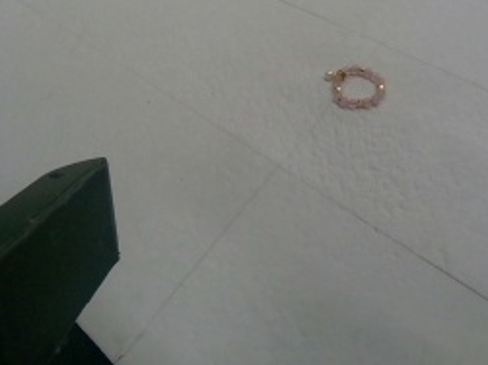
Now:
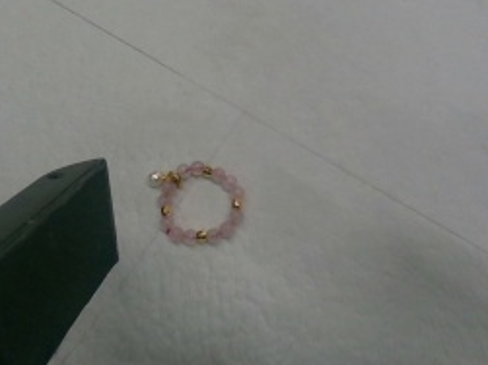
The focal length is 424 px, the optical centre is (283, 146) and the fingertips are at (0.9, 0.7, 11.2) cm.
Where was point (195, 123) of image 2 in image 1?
[350, 48]
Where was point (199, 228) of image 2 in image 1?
[358, 98]
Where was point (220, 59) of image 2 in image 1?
[363, 16]
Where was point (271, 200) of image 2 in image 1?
[400, 86]
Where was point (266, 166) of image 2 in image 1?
[396, 69]
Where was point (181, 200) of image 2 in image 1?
[345, 86]
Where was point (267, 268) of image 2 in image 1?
[400, 120]
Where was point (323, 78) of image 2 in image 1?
[430, 25]
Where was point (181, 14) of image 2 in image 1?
out of view
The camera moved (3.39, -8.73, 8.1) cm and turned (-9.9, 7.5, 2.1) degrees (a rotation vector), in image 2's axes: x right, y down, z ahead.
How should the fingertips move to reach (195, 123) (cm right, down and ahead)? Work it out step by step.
Same point in image 1: (350, 48)
Lens distortion: small
Without the rotation = (350, 48) rotated by (9.9, -7.5, -2.1) degrees = (291, -33)
Disparity in y = -33 − 123 = -156 px
Pixels from centre = -33 − 146 = -179 px
Depth = (focal length × move down − pixels from centre × move ahead) ÷ disparity = (424 × (-8.73) − (-179) × 8.1) ÷ (-156) = (-3701.52 − (-1449.9)) ÷ (-156) = -2251.62 ÷ (-156) = 14.4 cm
Right of the camera = (x − centre x) × depth ÷ focal length = (195 − 283) × 14.4 ÷ 424 = -3.0 cm
Down from the camera = (y − centre y) × depth ÷ focal length = (123 − 146) × 14.4 ÷ 424 = -0.8 cm
From the fingertips = (right, down, depth) − fingertips = (-3.0, -0.8, 14.4) − (0.9, 0.7, 11.2) = (-3.9, -1.5, 3.2) cm
Would the fingertips close on that exact spot? no
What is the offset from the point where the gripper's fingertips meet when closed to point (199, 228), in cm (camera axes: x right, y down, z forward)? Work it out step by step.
Same point in image 1: (358, 98)
Lens distortion: small
Without the rotation = (358, 98) rotated by (9.9, -7.5, -2.1) degrees = (300, 21)
Disparity in y = 21 − 228 = -207 px
Pixels from centre = 21 − 146 = -125 px
Depth = (focal length × move down − pixels from centre × move ahead) ÷ disparity = (424 × (-8.73) − (-125) × 8.1) ÷ (-207) = (-3701.52 − (-1012.5)) ÷ (-207) = -2689.02 ÷ (-207) = 13.0 cm
Right of the camera = (x − centre x) × depth ÷ focal length = (199 − 283) × 13.0 ÷ 424 = -2.6 cm
Down from the camera = (y − centre y) × depth ÷ focal length = (228 − 146) × 13.0 ÷ 424 = 2.5 cm
From the fingertips = (right, down, depth) − fingertips = (-2.6, 2.5, 13.0) − (0.9, 0.7, 11.2) = (-3.5, 1.8, 1.8) cm
Would the fingertips close on that exact spot? no
